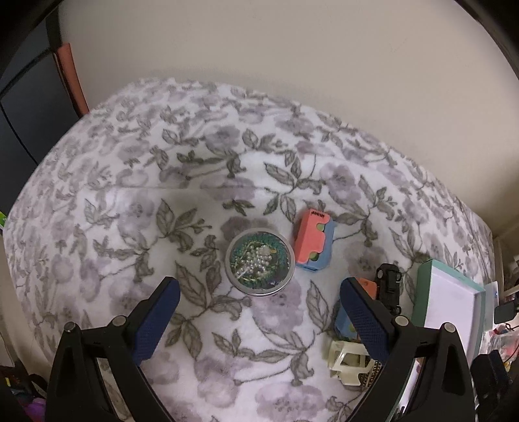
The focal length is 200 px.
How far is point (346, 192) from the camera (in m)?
0.273
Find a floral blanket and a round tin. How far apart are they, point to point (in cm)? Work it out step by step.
Floral blanket: pixel (146, 191), depth: about 24.2 cm
Round tin: pixel (260, 258), depth: about 19.5 cm
Difference across the image: about 17.5 cm
Depth difference = 24.2 - 19.5 = 4.7 cm
Distance = sqrt(difference across the image^2 + depth difference^2) = sqrt(17.5^2 + 4.7^2) = 18.1 cm
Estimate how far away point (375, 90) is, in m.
0.287
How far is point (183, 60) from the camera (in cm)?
40.4
